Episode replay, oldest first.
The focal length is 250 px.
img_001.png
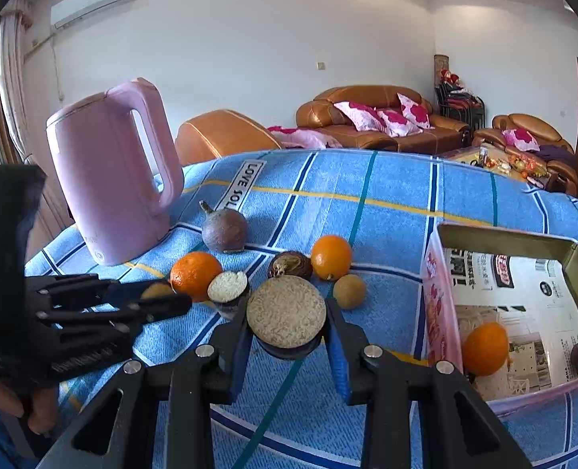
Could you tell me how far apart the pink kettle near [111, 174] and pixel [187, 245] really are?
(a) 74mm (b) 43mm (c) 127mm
(c)

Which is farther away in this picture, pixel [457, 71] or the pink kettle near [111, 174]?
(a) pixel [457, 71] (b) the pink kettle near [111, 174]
(a)

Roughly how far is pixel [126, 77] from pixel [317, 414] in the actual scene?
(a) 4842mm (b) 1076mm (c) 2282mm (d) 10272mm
(c)

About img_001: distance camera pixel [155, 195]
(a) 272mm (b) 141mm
(a)

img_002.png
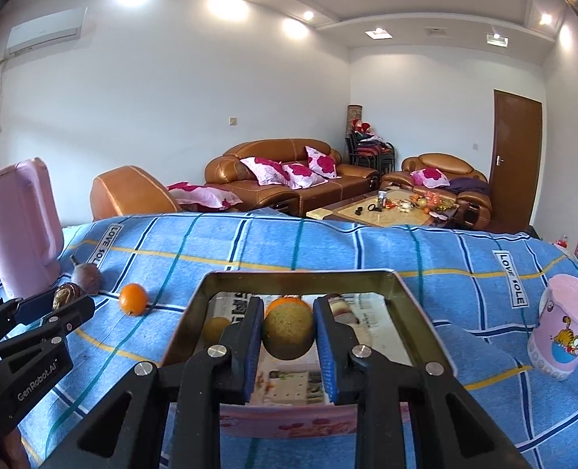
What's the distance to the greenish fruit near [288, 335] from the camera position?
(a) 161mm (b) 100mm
(b)

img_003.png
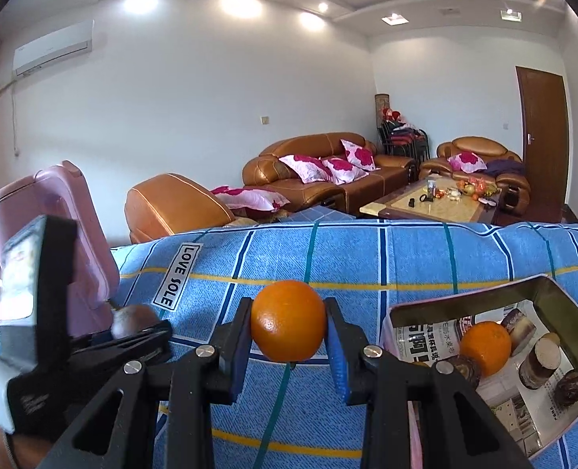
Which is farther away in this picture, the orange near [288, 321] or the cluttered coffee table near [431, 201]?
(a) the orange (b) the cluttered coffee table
(b)

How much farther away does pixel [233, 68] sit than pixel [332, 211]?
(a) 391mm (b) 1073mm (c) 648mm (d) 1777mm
(c)

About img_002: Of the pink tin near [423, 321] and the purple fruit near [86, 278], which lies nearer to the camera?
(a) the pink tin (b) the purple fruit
(a)

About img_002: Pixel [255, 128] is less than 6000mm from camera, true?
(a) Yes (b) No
(a)

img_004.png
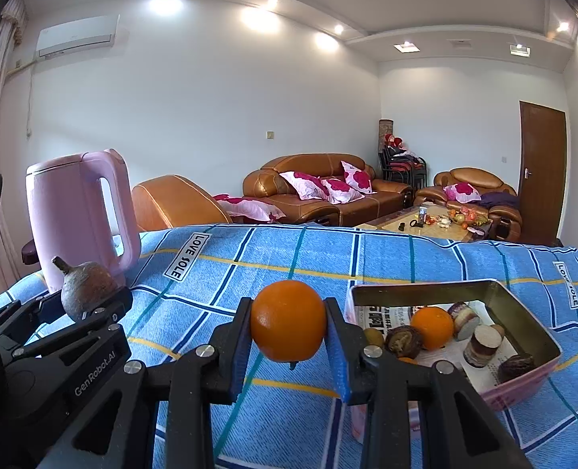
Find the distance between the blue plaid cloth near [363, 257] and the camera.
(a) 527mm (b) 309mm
(b)

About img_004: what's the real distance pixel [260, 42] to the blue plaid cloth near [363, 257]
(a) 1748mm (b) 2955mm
(b)

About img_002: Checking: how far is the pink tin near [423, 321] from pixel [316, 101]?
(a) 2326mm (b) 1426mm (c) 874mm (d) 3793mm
(d)

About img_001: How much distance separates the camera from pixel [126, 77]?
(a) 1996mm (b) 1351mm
(b)

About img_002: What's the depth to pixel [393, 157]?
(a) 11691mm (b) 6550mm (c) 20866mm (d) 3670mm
(d)

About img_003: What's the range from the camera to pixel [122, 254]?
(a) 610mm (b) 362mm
(b)

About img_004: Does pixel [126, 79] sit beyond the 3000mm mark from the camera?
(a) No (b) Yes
(a)

